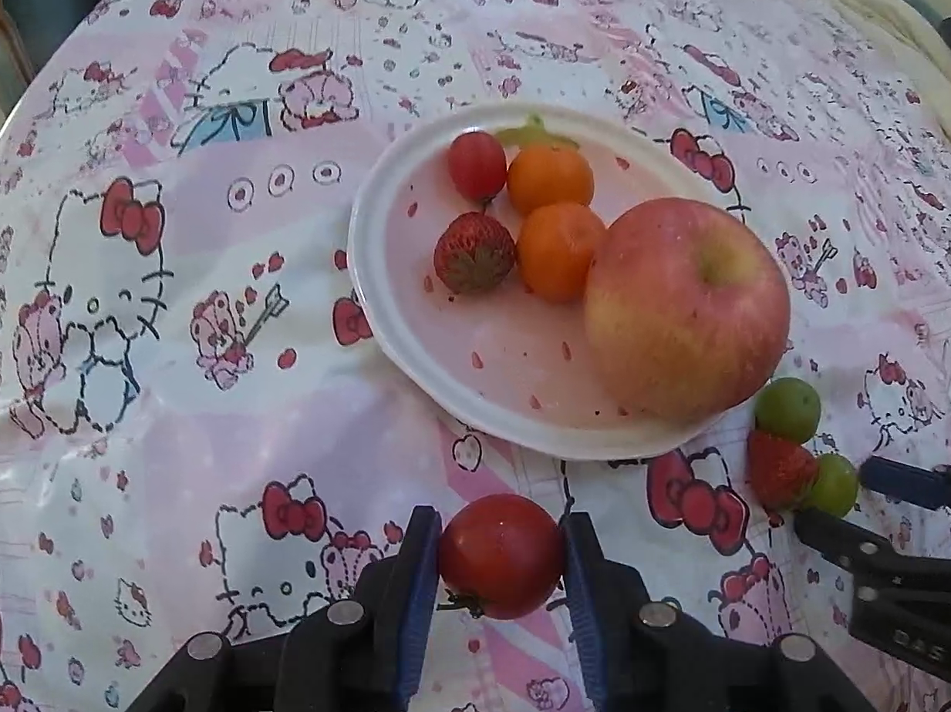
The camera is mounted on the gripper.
Q: If the red tomato-like fruit at (502,547) and the strawberry at (477,255) were lined up directly in front of the lens without changing how far each is from it, which would stay fully visible, the strawberry at (477,255) or the red tomato-like fruit at (502,547)?
A: the red tomato-like fruit
Q: Assuming identical actual sizes, which would cover more pixels: the red tomato-like fruit at (502,547) or the strawberry at (477,255)?
A: the red tomato-like fruit
